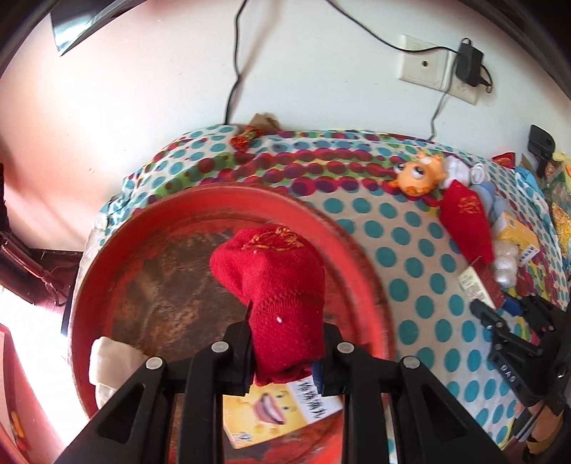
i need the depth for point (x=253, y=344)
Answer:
8.0 centimeters
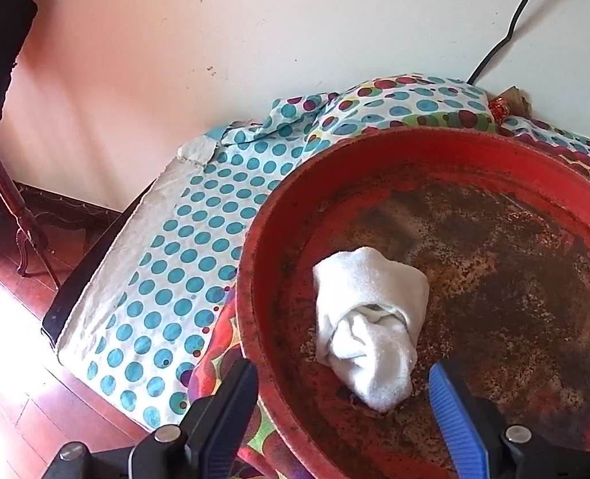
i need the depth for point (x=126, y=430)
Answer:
71.4 centimeters
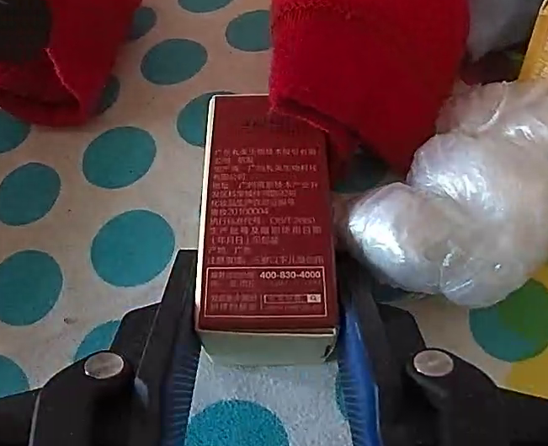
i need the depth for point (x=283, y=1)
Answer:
12.0 centimeters
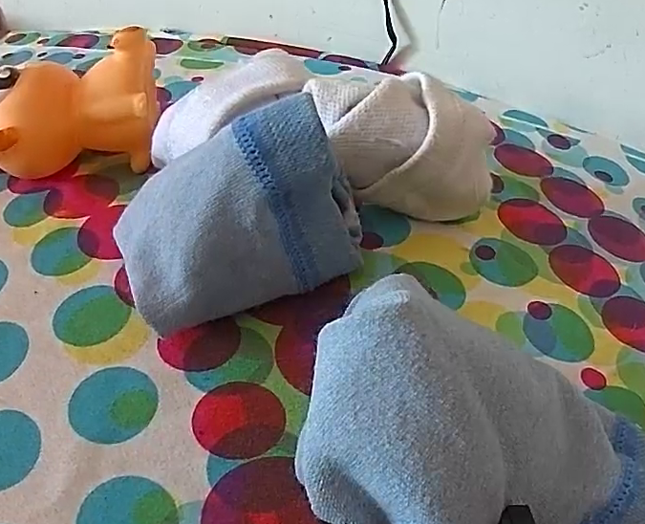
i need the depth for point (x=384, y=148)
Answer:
17.4 centimeters
